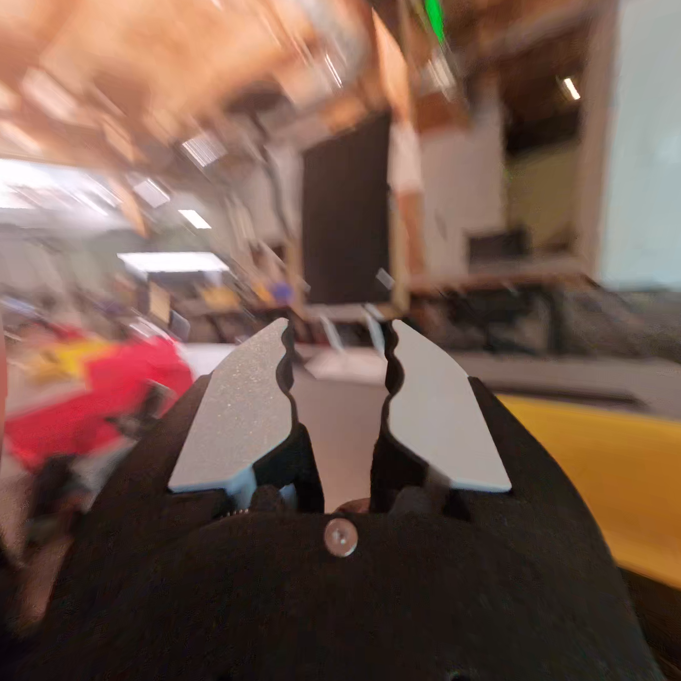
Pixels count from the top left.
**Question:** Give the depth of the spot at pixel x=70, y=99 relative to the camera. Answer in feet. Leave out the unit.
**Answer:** 11.9

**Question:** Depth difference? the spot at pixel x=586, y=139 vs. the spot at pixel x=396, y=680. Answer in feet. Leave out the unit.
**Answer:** 12.3

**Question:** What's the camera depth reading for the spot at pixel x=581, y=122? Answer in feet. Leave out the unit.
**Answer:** 13.7

